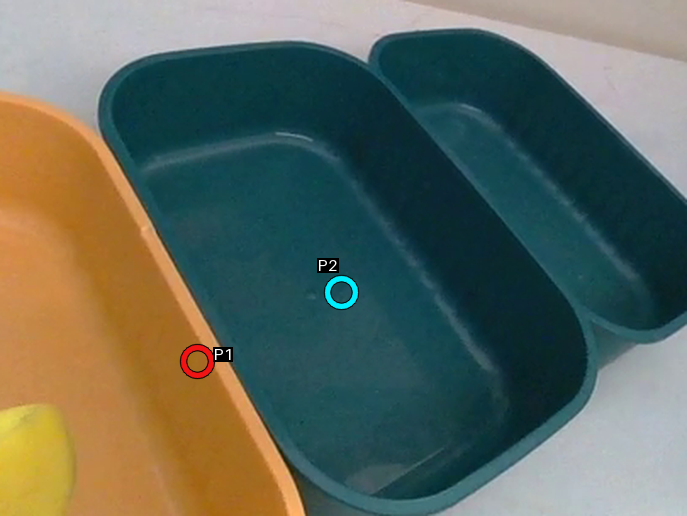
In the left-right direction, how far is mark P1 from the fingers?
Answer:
0.071m to the left.
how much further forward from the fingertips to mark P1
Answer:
Around 0.115m.
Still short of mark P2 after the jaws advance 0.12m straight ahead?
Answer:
Yes.
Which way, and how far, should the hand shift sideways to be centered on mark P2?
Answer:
0.030m to the left.
